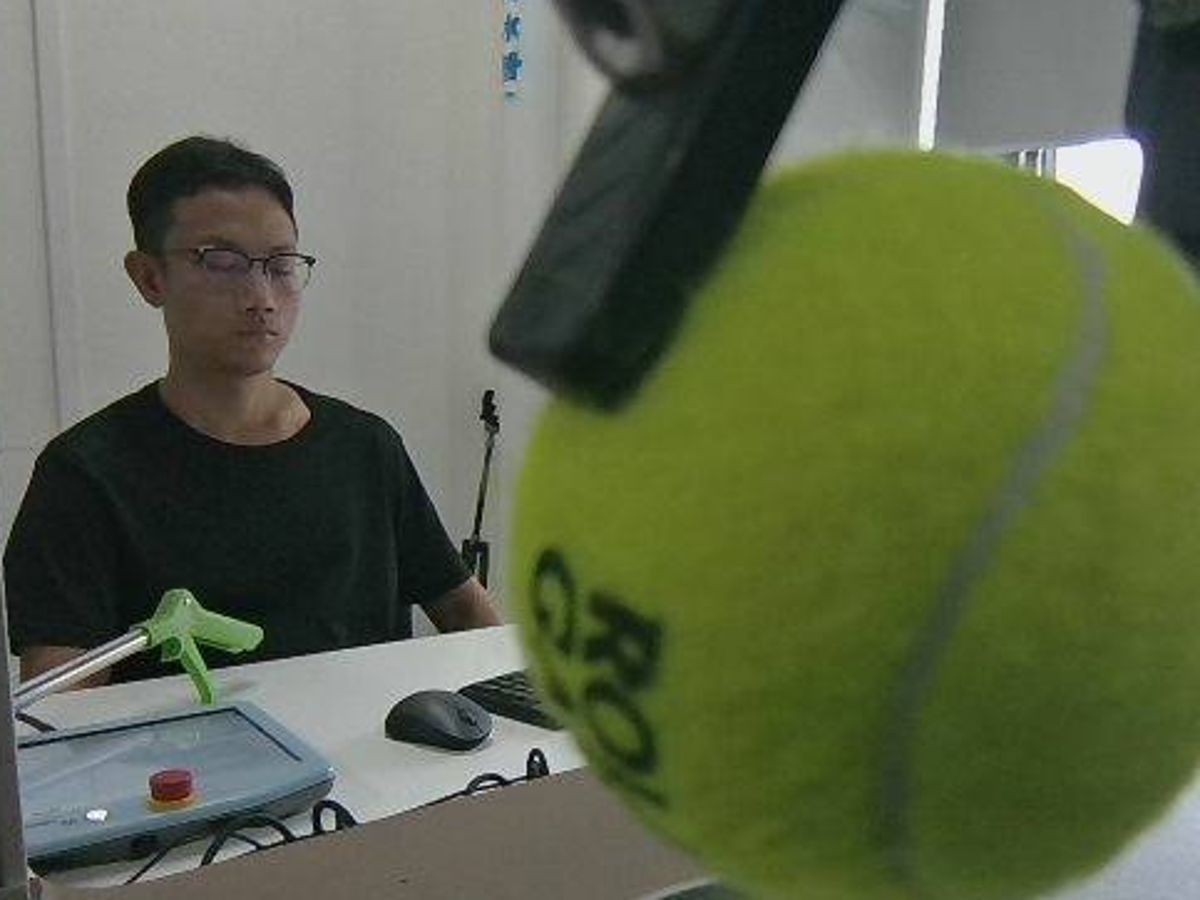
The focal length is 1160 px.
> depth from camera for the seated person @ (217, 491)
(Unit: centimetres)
The camera is 138.7 centimetres from the seated person @ (217, 491).
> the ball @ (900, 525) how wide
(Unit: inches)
Just about 2.5 inches.
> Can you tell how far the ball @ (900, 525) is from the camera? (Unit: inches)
The camera is 3.2 inches from the ball @ (900, 525).
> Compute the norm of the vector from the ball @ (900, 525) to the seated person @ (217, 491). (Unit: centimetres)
Somewhere around 147.0 centimetres.
